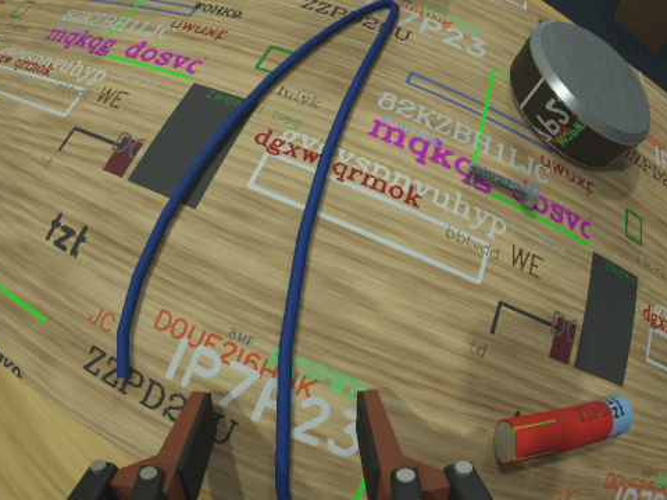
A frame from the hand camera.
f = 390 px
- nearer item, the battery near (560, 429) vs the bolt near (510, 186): battery
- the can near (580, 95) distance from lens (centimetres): 15.3
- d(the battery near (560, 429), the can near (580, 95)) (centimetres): 14.8
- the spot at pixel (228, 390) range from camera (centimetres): 13.3
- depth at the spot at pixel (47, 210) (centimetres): 14.5
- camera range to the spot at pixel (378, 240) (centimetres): 15.7
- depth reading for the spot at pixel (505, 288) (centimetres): 15.7
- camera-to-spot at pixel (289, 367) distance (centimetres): 13.4
